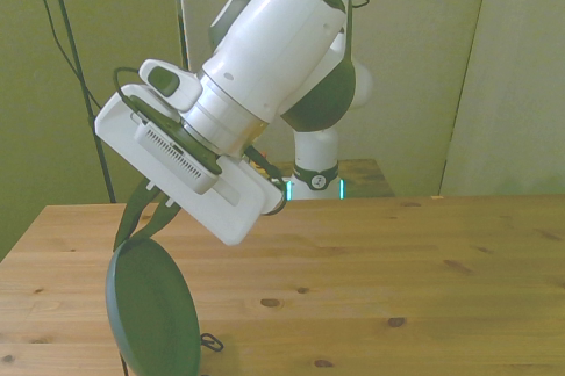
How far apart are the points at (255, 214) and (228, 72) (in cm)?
14.0
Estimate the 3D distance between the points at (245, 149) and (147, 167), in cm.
10.7
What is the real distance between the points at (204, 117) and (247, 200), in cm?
9.3
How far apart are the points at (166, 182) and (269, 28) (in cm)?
18.2
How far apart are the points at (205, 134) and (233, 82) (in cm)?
5.3
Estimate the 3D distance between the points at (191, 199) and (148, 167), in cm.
5.6
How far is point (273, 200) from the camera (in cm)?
47.0
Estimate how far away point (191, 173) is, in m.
0.46
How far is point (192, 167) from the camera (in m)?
0.46
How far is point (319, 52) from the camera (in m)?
0.41
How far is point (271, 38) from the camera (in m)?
0.39
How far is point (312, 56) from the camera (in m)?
0.41
